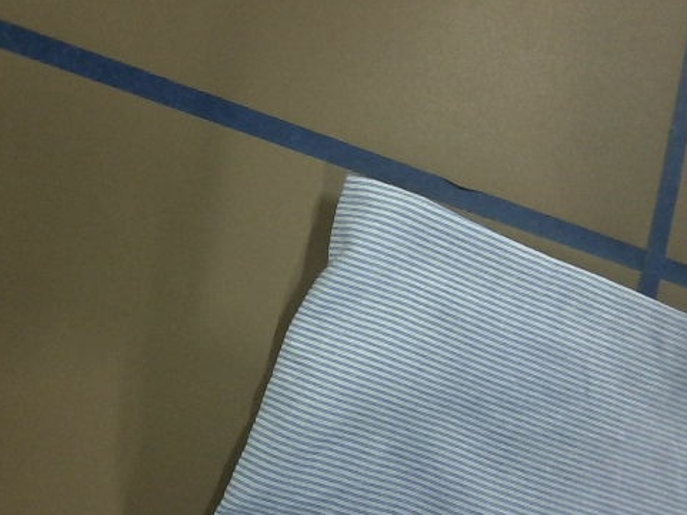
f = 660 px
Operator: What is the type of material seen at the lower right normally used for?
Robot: Fabric of this kind is normally used to make clothing or household linens.
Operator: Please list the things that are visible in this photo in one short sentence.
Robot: The photo shows a piece of blue-and-white striped fabric and a brown surface crossed by blue strips.
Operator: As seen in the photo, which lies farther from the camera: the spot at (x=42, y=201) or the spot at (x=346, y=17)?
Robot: the spot at (x=346, y=17)
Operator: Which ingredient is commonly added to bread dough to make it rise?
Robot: Yeast
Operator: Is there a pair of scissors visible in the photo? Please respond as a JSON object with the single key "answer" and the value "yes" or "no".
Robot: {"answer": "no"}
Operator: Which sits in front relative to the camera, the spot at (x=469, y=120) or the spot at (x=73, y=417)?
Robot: the spot at (x=73, y=417)
